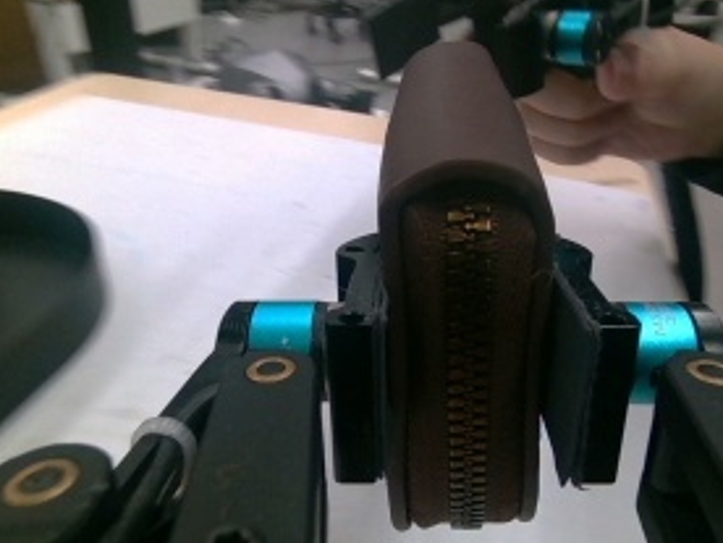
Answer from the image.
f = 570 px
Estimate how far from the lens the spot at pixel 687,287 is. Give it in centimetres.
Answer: 33.9 centimetres
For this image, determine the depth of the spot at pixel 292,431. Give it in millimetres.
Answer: 62 millimetres
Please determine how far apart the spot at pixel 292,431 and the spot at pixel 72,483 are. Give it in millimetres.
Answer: 21 millimetres
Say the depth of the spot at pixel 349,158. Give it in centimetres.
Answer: 44.9 centimetres
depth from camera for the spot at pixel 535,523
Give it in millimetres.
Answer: 200 millimetres
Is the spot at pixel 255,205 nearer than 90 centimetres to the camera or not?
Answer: yep
